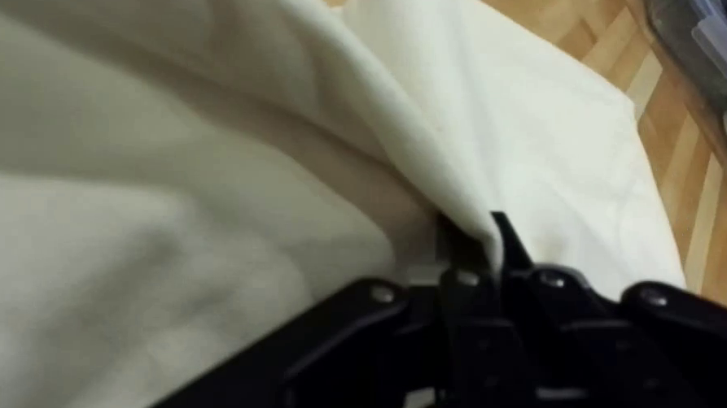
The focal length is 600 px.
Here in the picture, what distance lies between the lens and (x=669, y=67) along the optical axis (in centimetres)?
62.8

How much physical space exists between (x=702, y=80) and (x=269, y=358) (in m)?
0.72

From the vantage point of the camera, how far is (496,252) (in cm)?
14.5

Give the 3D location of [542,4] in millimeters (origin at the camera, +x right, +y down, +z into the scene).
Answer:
(144, -161, 474)

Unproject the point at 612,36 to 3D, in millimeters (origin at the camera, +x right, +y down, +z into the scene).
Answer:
(229, -155, 544)

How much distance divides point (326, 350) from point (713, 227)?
57.9cm

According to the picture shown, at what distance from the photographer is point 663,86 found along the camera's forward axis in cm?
59.8

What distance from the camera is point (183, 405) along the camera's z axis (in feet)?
0.29

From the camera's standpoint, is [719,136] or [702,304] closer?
[702,304]

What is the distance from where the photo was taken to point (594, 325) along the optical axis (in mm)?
104

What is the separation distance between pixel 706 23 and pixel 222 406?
2.251ft

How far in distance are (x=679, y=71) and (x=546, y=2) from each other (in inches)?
10.33

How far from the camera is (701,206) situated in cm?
56.3

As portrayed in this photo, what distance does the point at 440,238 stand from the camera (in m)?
0.16

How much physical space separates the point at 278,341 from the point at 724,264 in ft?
1.89

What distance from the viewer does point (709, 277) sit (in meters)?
0.52

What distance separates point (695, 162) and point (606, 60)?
0.555 feet

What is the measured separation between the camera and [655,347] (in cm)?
9.8

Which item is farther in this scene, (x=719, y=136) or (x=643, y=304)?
(x=719, y=136)

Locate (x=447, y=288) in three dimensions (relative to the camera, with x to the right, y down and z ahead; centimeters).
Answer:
(1.7, 1.7, 12.4)

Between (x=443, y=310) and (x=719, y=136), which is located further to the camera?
(x=719, y=136)
